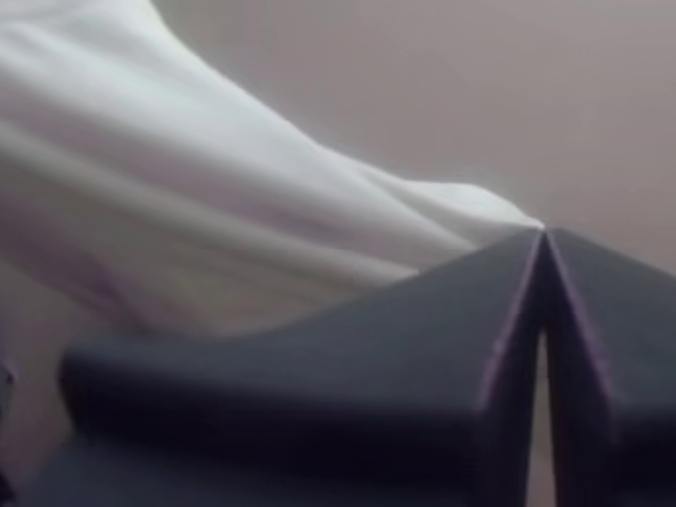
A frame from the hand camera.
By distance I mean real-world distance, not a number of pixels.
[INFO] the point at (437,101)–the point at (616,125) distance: 0.141 m
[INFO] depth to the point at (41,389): 0.634 m
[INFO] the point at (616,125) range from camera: 0.444 m
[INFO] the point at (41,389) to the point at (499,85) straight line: 0.518 m
